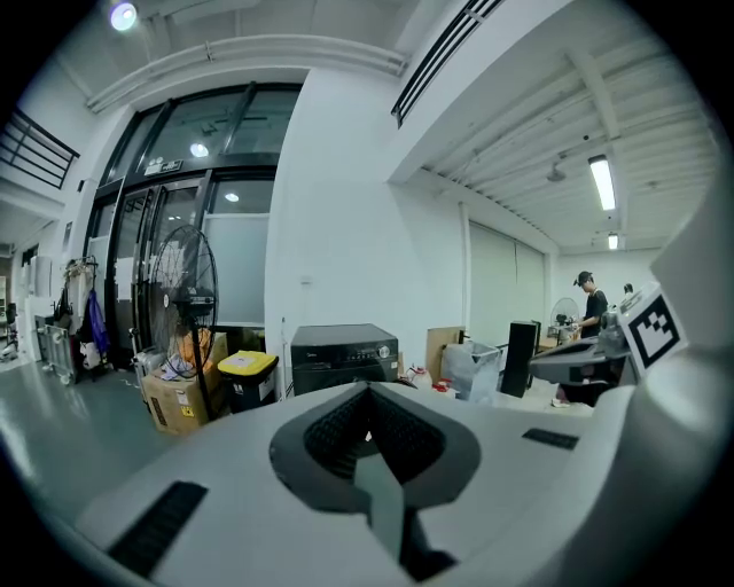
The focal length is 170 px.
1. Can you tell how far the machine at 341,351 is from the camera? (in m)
0.86 meters
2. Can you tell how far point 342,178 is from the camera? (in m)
1.59 meters
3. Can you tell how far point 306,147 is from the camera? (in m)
1.46 meters
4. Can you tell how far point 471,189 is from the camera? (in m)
2.04 meters
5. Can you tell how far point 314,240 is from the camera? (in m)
1.54 meters
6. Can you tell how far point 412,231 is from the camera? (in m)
1.84 meters
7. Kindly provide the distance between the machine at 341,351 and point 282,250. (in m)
1.11 meters
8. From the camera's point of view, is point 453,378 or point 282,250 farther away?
point 453,378
